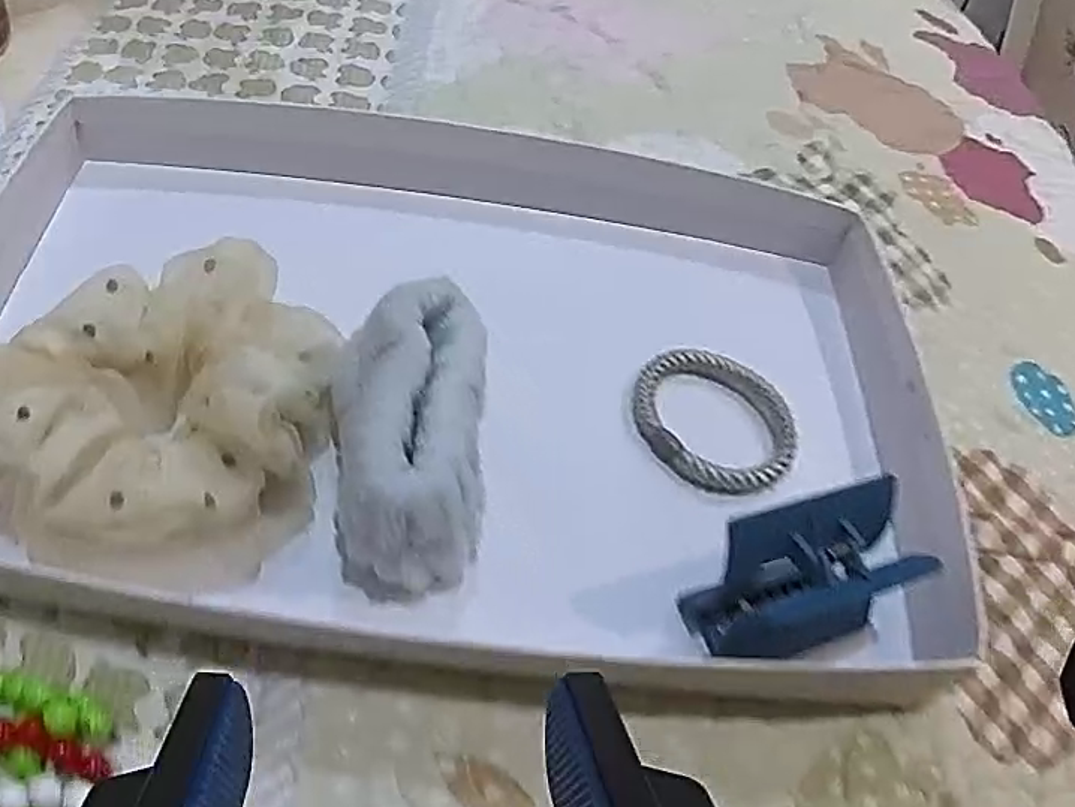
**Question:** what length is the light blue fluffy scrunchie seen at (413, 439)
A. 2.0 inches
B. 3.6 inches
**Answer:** B. 3.6 inches

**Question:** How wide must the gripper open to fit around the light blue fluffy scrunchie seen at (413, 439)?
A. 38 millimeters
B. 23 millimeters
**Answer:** A. 38 millimeters

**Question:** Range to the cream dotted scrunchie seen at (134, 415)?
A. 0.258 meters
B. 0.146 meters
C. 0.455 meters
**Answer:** A. 0.258 meters

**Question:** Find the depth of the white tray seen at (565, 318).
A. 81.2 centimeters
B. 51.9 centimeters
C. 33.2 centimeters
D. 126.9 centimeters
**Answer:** C. 33.2 centimeters

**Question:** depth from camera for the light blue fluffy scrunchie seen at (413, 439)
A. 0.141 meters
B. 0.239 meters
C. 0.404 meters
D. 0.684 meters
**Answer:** B. 0.239 meters

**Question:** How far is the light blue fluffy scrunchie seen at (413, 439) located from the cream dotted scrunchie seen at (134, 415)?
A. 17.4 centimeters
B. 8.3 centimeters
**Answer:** B. 8.3 centimeters

